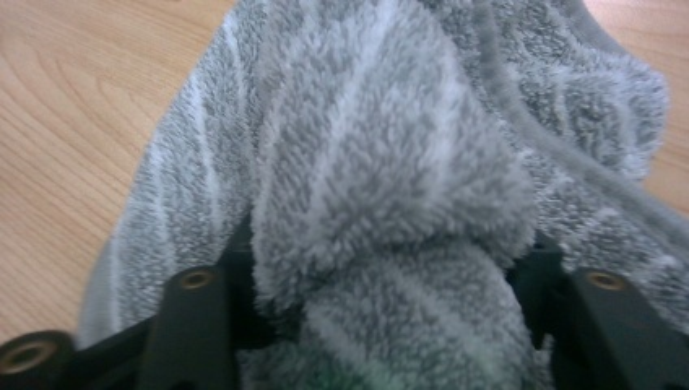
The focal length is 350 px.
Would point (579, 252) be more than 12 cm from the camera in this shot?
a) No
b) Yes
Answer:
a
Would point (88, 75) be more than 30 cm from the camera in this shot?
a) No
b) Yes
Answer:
a
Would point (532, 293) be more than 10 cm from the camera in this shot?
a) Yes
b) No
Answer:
b
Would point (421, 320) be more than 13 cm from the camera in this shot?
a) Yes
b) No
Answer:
b
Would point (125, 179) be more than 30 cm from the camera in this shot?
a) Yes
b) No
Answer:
b
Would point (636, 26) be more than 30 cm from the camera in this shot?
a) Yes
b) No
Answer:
b
